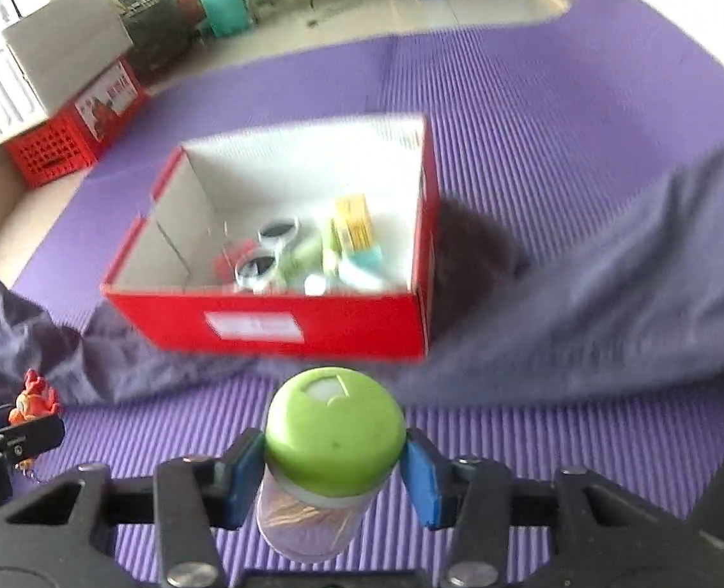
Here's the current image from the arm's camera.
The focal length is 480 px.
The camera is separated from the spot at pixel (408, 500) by 12.8 inches.
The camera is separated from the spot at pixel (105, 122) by 36.9 inches.
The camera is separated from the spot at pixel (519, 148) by 22.9 inches.
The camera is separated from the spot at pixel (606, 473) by 11.8 inches.
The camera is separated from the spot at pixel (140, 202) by 27.6 inches.
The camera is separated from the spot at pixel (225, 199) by 22.0 inches.
